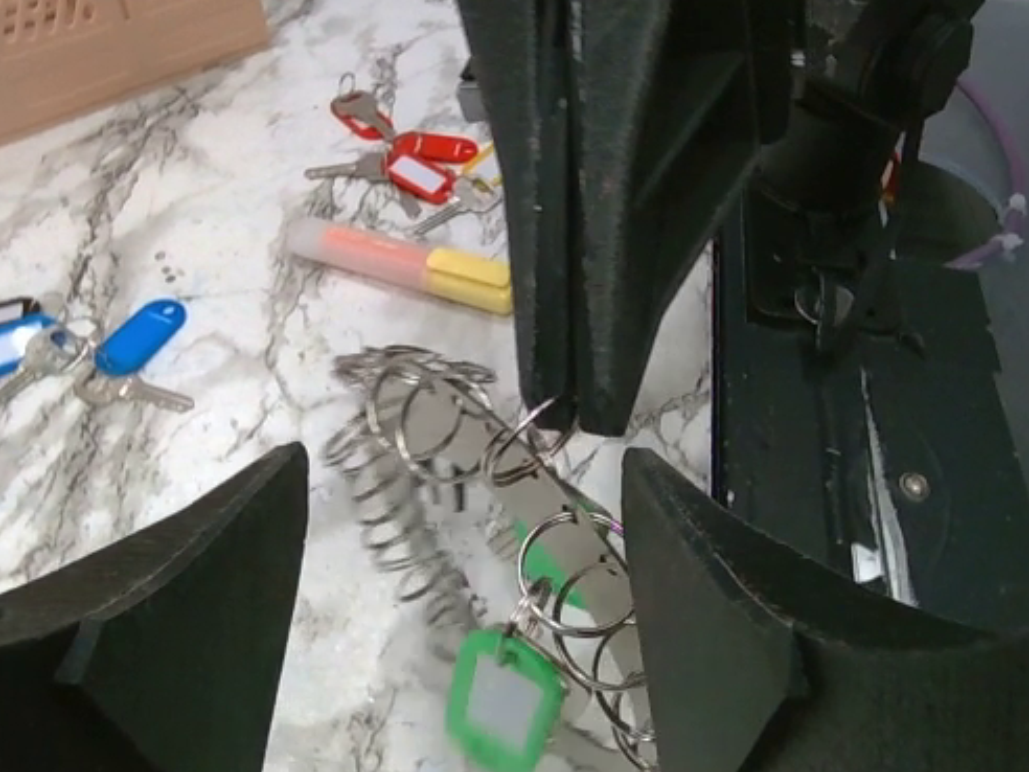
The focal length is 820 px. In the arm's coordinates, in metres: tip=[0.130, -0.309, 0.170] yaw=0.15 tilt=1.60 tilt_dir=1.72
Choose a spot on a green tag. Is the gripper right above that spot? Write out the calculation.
Green tag: at (505, 745)
Where the gripper would land: (478, 735)
Error right in the picture ≈ 0.009 m
Error up in the picture ≈ -0.003 m
Picture right, in the arm's axes = (cos(yaw), sin(yaw)) = (cos(0.15), sin(0.15)) = (0.989, 0.149)
Picture up, in the arm's axes = (-sin(yaw), cos(yaw)) = (-0.149, 0.989)
Move = error right × picture right + error up × picture up = 0.009 × (0.989, 0.149) + (-0.003) × (-0.149, 0.989) = (0.009, -0.002) m
Goal = tip + move = (0.130, -0.309) + (0.009, -0.002) = (0.139, -0.311) m
Length of the move = √(0.009² + (-0.002)²) = 0.009 m
Lined up (within 0.02 m)? 0.009 < 0.02, so yes
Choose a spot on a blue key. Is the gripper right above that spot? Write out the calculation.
Blue key: at (151, 327)
Where the gripper would land: (478, 735)
Error right in the picture ≈ -0.150 m
Error up in the picture ≈ 0.175 m
Picture right, in the arm's axes = (cos(yaw), sin(yaw)) = (cos(0.15), sin(0.15)) = (0.989, 0.149)
Picture up, in the arm's axes = (-sin(yaw), cos(yaw)) = (-0.149, 0.989)
Move = error right × picture right + error up × picture up = -0.150 × (0.989, 0.149) + 0.175 × (-0.149, 0.989) = (-0.174, 0.151) m
Goal = tip + move = (0.130, -0.309) + (-0.174, 0.151) = (-0.044, -0.158) m
Length of the move = √((-0.174)² + 0.151²) = 0.230 m
Lined up (within 0.02 m)? 0.230 ≥ 0.02, so no
